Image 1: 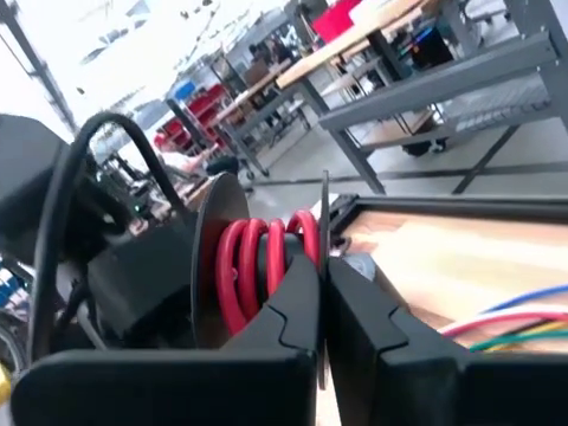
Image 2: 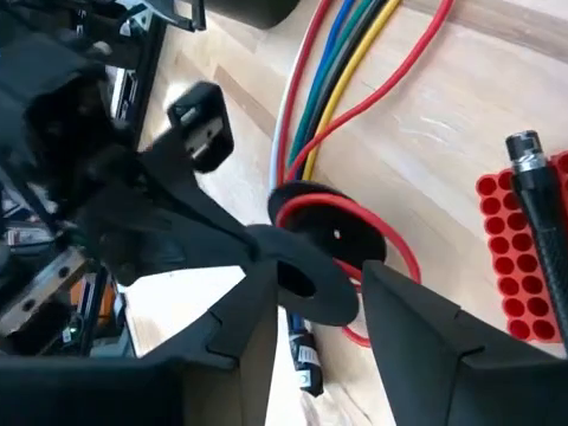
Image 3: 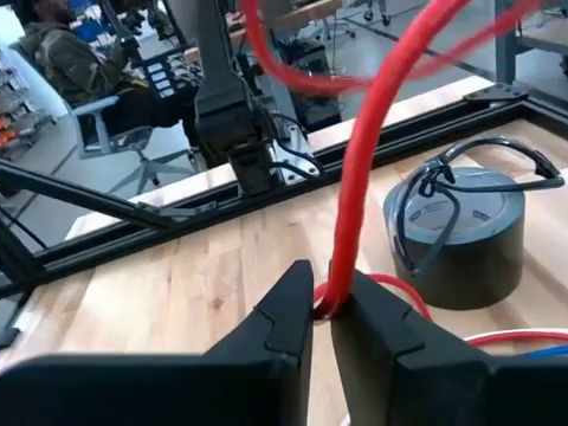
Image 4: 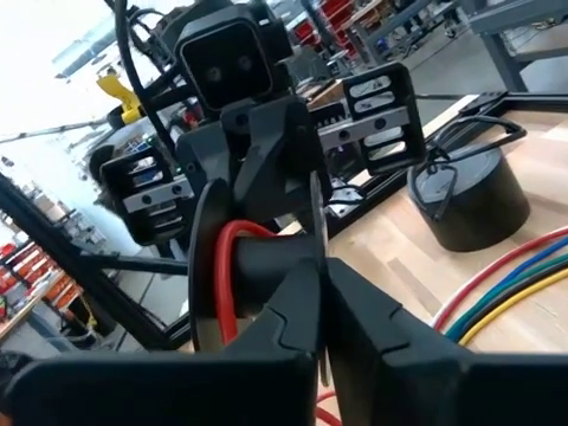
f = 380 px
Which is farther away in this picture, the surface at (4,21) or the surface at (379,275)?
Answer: the surface at (4,21)
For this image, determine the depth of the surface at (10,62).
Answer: about 12.6 ft
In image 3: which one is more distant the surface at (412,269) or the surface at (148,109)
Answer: the surface at (148,109)
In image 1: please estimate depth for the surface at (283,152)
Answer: about 17.4 ft
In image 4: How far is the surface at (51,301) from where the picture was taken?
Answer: about 11.7 ft
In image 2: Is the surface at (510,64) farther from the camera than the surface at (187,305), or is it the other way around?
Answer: the surface at (187,305)
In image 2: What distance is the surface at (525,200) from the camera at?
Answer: about 0.4 ft
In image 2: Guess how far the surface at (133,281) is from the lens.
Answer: about 0.7 ft
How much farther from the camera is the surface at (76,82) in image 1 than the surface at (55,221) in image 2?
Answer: 15.0 ft
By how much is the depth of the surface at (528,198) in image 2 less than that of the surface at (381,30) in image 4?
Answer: 15.1 ft
